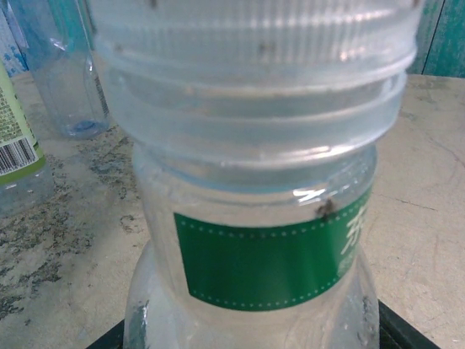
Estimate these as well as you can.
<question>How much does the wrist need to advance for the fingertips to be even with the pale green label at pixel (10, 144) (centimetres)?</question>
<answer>14.2 cm.</answer>
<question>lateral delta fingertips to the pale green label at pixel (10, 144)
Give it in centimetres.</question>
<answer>16.9 cm left.</answer>
